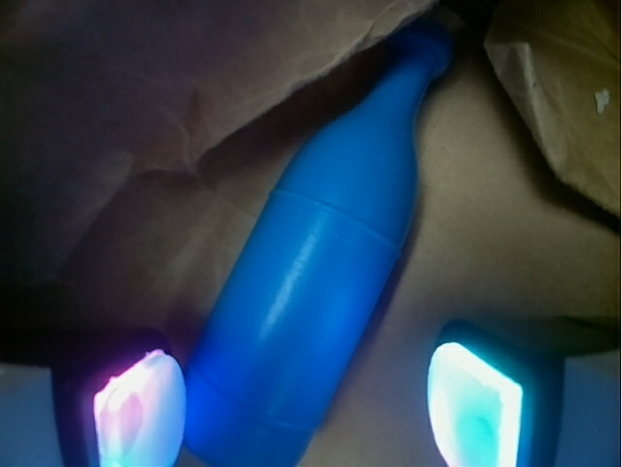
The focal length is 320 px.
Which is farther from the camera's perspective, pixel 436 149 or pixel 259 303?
pixel 436 149

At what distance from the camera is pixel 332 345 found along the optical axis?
0.067 meters

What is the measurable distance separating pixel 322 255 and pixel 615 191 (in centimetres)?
7.1

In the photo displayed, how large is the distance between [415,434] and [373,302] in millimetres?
36

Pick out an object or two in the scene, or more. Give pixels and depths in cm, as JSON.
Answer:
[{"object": "blue bottle", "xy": [321, 264], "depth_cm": 6.6}]

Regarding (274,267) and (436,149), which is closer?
(274,267)

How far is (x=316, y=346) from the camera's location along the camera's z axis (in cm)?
6.5

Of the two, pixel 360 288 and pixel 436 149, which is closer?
pixel 360 288

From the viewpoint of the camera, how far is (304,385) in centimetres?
6.5

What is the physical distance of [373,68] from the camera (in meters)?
0.083

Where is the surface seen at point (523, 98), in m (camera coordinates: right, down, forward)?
(0.049, -0.030, 0.064)

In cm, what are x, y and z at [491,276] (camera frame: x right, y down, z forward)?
(4.9, 1.0, 7.8)

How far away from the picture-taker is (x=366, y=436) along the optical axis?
0.258 ft

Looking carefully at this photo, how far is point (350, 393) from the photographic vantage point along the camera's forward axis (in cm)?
8.2

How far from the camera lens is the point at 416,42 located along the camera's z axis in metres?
0.079

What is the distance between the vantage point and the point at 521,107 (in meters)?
0.066

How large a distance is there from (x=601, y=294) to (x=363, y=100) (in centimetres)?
7.4

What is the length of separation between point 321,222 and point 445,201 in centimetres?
4.0
